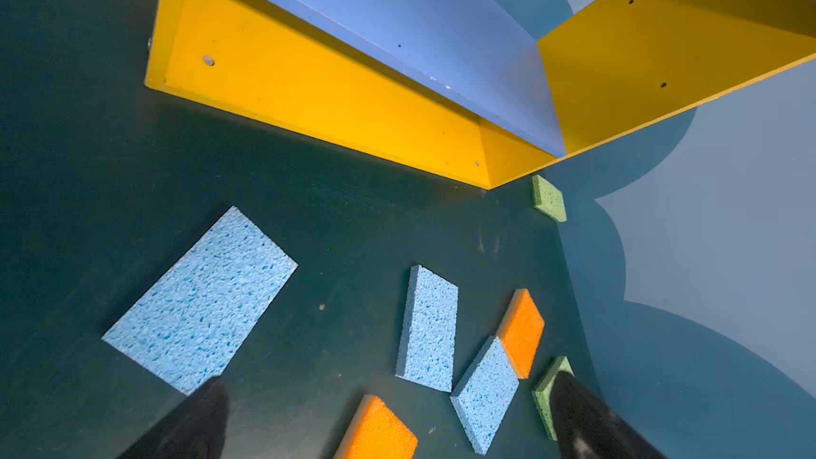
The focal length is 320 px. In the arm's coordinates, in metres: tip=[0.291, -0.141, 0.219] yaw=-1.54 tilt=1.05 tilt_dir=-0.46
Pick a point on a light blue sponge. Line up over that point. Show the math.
Light blue sponge: pixel (187, 324)
Spot straight below the gripper: (211, 367)
Offset right in the picture ~ -0.021 m
Offset up in the picture ~ 0.027 m
Picture right, in the arm's axes = (cos(yaw), sin(yaw)) = (cos(-1.54), sin(-1.54)) = (0.031, -1.000)
Picture up, in the arm's axes = (-sin(yaw), cos(yaw)) = (1.000, 0.031)
Move = offset right * picture right + offset up * picture up = -0.021 * (0.031, -1.000) + 0.027 * (1.000, 0.031) = (0.026, 0.022) m
Target = tip + move = (0.291, -0.141) + (0.026, 0.022) = (0.317, -0.119) m
Distance to move = sqrt(0.026**2 + 0.022**2) = 0.034 m
Lined up before moving (within 0.02 m)? 0.034 >= 0.02, so no
